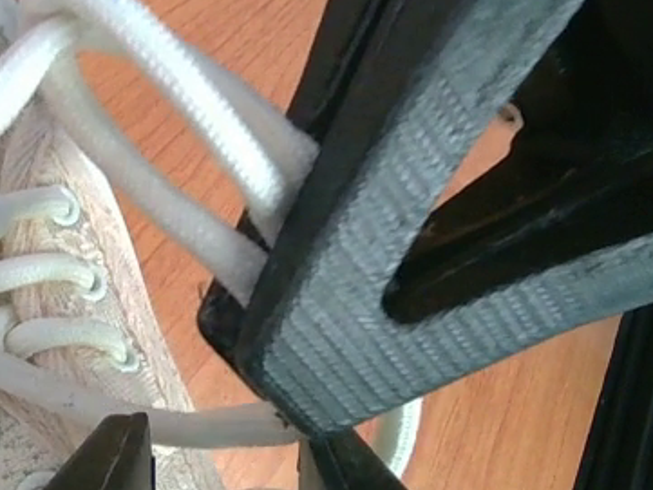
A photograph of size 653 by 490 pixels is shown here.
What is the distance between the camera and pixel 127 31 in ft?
0.218

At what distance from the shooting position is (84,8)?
6.6 cm

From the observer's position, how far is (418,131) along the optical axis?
0.225ft

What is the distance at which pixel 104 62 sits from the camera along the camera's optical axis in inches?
7.95

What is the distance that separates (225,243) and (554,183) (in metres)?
0.049

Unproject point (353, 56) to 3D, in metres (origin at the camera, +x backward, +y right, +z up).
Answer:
(-0.081, 0.003, 0.021)

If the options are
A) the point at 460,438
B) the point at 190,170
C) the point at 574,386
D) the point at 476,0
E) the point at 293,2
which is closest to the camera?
the point at 476,0

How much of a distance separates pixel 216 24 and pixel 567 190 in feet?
0.550

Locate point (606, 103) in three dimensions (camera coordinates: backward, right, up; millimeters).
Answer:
(-104, 39, 20)

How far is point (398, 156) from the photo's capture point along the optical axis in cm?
6.9

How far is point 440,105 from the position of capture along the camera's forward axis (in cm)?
6.8

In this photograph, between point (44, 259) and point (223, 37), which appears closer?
point (44, 259)

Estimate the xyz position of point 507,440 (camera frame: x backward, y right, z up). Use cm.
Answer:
(-30.4, 7.2, -7.9)

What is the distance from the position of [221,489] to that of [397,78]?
8.8cm

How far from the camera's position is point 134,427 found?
0.088 meters

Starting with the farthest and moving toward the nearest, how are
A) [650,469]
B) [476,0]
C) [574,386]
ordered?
[650,469]
[574,386]
[476,0]

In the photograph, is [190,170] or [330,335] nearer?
[330,335]

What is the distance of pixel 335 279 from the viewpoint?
0.072 m

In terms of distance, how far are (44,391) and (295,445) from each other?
13.2 cm

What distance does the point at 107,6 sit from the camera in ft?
0.217

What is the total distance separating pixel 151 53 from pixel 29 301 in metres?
0.068

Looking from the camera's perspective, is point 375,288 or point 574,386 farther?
point 574,386

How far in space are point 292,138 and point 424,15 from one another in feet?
0.059
